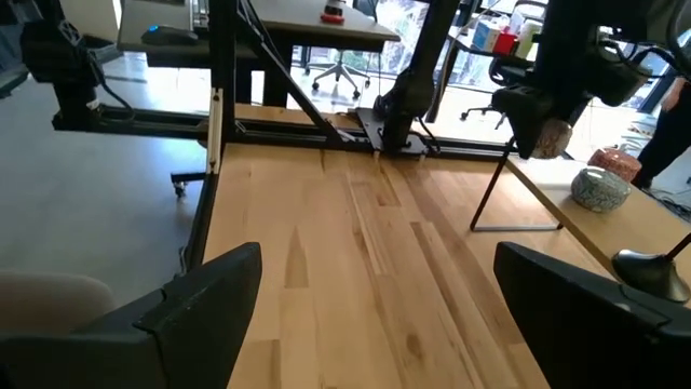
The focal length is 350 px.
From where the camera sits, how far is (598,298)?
0.069 meters

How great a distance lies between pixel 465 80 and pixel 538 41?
142.81 inches

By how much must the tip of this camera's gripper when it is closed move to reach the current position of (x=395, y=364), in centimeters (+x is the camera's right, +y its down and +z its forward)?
(3.8, 17.4, 28.1)

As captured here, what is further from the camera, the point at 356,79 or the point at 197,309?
the point at 356,79

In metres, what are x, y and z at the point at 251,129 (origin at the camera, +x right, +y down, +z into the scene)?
(-0.211, -0.134, 0.727)

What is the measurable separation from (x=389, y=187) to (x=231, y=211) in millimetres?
292

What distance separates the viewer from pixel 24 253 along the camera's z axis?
133.1cm

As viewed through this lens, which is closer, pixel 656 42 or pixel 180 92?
pixel 656 42

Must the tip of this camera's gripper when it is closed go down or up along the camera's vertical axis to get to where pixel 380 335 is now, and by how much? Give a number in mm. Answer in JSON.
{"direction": "down", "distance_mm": 151}

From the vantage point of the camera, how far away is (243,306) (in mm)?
92

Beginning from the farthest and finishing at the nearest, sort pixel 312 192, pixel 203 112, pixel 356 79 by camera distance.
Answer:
1. pixel 356 79
2. pixel 203 112
3. pixel 312 192

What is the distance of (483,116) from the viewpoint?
3494mm

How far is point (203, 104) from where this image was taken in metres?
2.620

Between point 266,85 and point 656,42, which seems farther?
point 266,85

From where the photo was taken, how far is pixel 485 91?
3749 millimetres

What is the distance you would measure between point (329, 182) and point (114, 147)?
187.0cm

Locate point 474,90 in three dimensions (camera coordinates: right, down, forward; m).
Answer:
(1.321, -1.114, 3.764)

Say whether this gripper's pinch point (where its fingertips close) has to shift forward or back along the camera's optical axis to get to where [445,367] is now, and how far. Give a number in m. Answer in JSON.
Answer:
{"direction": "forward", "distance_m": 0.289}

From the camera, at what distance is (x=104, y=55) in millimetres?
2932

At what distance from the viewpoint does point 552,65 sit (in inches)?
15.59

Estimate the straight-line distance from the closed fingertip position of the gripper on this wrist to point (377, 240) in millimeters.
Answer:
444

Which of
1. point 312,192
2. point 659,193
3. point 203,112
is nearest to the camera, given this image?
point 312,192

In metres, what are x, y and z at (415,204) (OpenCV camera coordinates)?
(0.115, 0.021, 0.642)

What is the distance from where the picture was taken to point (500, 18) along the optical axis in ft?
7.777

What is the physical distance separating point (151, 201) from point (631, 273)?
182.9 centimetres

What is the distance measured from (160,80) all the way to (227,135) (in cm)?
263.4

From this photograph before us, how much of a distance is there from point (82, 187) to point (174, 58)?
120.2 centimetres
